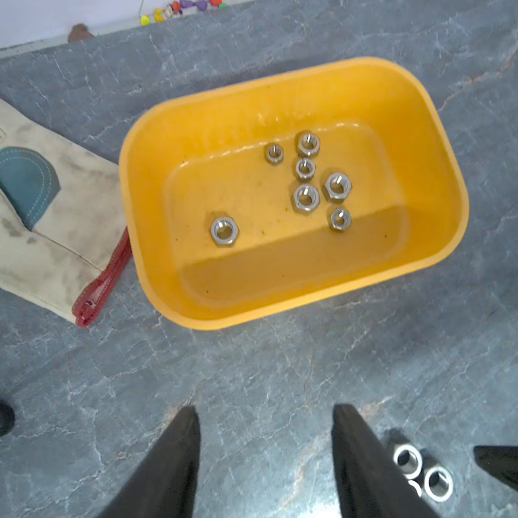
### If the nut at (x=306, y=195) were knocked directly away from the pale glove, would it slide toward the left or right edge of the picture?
Right

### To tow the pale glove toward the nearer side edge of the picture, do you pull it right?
No

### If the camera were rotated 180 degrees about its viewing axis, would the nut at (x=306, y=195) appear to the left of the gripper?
Yes

